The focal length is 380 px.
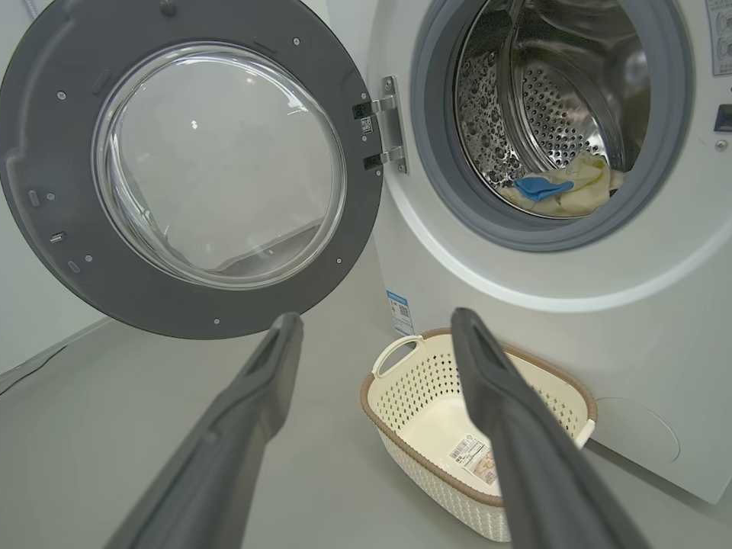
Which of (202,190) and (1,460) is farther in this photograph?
(1,460)

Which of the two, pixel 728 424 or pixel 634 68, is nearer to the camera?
pixel 728 424

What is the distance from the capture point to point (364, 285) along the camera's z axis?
105.8cm

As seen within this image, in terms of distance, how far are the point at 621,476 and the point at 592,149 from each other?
1.668 ft

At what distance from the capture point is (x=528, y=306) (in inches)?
19.33

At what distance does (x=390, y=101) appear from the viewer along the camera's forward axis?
52.1 cm

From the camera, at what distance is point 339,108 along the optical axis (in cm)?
48.6

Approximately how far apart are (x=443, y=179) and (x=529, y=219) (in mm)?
129

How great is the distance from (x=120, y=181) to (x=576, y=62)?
2.242 ft

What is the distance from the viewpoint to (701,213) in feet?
0.99

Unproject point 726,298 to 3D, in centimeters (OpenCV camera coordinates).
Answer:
(31.0, 2.1, 30.5)

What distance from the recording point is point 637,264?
1.202 ft

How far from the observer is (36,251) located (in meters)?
0.39

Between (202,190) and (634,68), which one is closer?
(202,190)

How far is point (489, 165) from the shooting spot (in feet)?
1.90

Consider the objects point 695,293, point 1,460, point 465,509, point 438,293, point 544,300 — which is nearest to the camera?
point 695,293

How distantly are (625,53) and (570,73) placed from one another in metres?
0.09

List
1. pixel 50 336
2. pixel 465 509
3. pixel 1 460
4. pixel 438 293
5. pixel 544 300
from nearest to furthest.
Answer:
pixel 465 509 < pixel 544 300 < pixel 438 293 < pixel 1 460 < pixel 50 336

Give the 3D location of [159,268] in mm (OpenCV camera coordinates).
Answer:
(-241, -8, 443)

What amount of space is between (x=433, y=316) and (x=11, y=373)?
46.10 inches

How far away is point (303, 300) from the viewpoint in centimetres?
56.2

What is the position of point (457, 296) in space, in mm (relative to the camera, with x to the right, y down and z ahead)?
(145, 35, 597)

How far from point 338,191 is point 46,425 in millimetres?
886
